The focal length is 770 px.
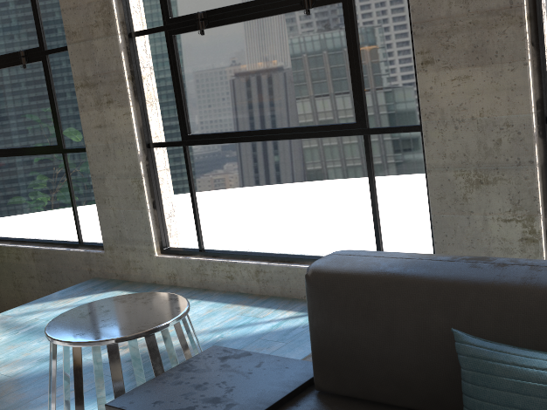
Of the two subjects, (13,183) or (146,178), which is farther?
(13,183)

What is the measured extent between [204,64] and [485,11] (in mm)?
1555

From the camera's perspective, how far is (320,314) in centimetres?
184

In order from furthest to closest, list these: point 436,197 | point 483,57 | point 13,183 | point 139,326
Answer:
point 13,183, point 436,197, point 483,57, point 139,326

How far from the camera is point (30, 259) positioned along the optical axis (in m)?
5.30

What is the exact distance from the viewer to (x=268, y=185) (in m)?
3.94

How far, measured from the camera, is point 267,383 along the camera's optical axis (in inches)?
76.6

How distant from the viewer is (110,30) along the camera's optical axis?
4.29 meters

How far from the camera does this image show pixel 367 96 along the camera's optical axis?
3473 millimetres

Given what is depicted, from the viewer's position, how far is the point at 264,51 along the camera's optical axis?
3.76 metres

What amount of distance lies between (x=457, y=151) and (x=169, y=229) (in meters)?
1.90

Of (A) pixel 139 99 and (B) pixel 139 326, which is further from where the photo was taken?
(A) pixel 139 99

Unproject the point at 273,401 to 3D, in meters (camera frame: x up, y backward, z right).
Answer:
(-0.47, -1.84, 0.00)

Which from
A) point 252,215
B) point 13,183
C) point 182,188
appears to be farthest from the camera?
point 13,183

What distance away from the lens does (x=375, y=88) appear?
3441 mm

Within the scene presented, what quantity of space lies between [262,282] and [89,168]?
1.40 m

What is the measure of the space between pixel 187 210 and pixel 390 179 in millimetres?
1322

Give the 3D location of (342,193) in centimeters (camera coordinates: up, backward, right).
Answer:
(6, -367, 32)

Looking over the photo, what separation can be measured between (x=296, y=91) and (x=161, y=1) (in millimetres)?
969

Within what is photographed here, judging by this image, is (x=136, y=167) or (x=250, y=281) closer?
(x=250, y=281)

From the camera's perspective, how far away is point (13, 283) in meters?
5.51

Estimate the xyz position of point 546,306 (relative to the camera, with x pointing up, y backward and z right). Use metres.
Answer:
(-0.20, -1.51, 0.52)

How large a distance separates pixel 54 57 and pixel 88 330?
9.54 ft
